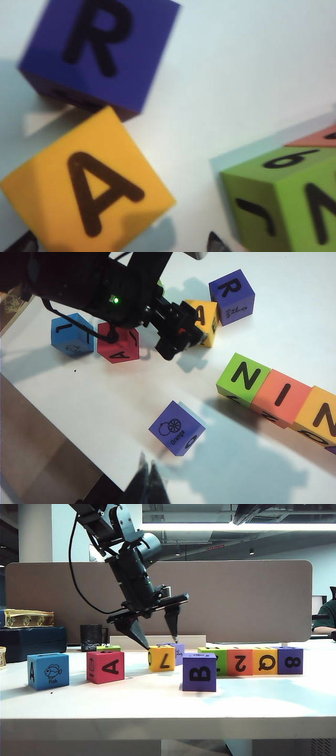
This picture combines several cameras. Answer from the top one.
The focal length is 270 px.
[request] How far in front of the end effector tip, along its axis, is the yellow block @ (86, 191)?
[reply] 0.9 centimeters.
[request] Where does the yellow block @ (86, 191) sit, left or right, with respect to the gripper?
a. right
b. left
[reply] b.
